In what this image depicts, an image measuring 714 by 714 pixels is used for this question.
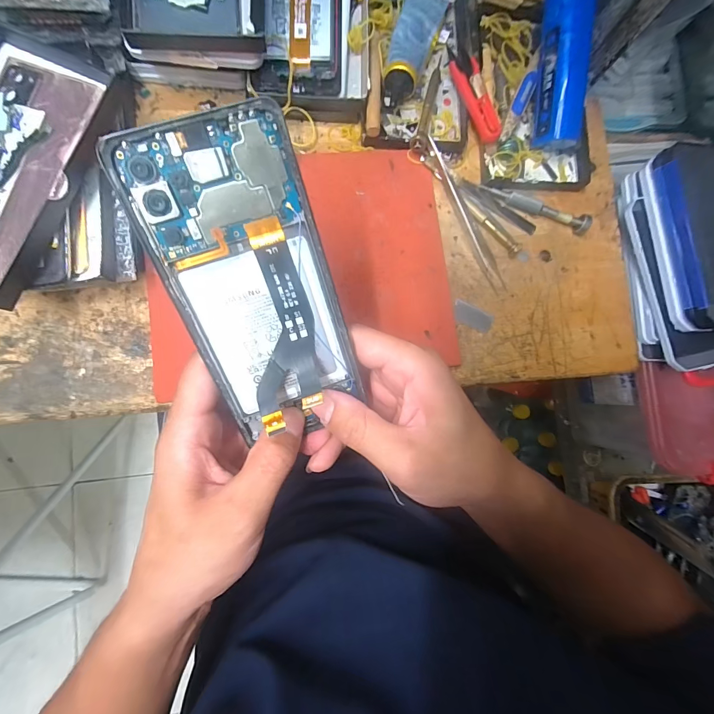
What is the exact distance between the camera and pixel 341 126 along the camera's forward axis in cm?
32.2

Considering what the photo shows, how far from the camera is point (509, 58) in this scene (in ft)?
1.10

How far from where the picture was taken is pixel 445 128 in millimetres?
330

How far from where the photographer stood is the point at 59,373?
0.28 metres

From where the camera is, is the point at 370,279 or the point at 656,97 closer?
the point at 370,279

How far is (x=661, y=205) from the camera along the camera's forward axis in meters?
0.33

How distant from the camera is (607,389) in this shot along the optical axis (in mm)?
431

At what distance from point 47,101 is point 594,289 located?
0.47 metres

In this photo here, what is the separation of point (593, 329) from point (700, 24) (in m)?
0.48

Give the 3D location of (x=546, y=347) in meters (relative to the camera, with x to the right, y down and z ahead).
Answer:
(0.176, -0.009, 0.330)

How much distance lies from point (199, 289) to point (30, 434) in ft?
3.53

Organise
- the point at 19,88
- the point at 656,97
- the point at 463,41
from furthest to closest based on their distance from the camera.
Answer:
the point at 656,97
the point at 463,41
the point at 19,88

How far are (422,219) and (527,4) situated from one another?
242 millimetres

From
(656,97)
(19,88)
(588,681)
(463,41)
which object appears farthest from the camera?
(656,97)

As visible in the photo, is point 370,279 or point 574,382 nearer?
point 370,279

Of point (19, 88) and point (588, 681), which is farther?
point (19, 88)

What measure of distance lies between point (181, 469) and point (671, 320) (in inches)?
16.84

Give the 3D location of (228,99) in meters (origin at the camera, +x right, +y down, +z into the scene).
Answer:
(-0.114, -0.229, 0.315)

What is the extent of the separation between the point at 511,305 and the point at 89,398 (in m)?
0.37

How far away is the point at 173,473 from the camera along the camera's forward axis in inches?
6.86

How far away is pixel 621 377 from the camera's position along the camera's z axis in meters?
0.41

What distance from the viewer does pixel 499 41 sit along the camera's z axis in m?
0.33

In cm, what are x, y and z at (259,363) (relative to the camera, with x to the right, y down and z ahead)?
(-5.2, 0.3, 18.8)
